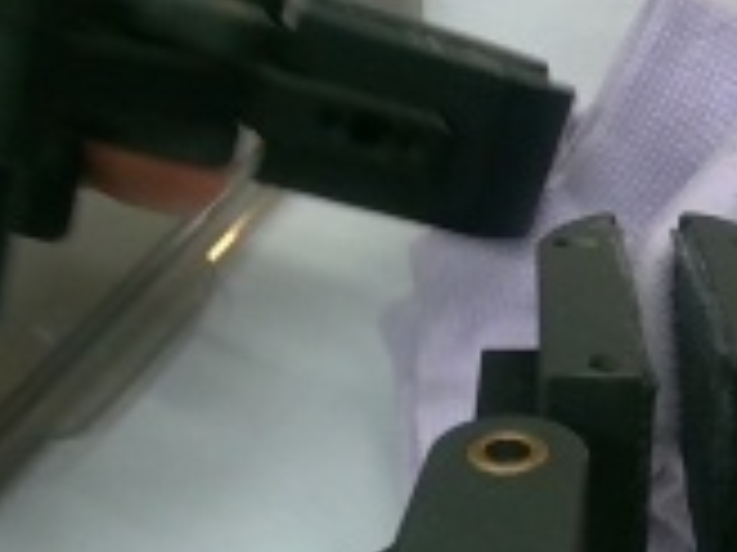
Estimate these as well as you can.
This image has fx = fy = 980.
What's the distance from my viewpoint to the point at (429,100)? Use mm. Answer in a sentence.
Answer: The camera sees the point at (429,100) at a depth of 128 millimeters.
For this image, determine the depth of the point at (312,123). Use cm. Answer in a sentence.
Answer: Relative to the camera, the point at (312,123) sits at a depth of 12.8 centimeters.
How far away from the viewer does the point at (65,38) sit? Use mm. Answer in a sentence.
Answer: The z-distance from the camera to the point at (65,38) is 114 millimeters.
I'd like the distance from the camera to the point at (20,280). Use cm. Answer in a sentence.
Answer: Relative to the camera, the point at (20,280) sits at a depth of 22.9 centimeters.
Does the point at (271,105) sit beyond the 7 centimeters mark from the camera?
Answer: Yes
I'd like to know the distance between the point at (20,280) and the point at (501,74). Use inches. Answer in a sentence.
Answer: As the crow flies, the point at (20,280) to the point at (501,74) is 5.5 inches.
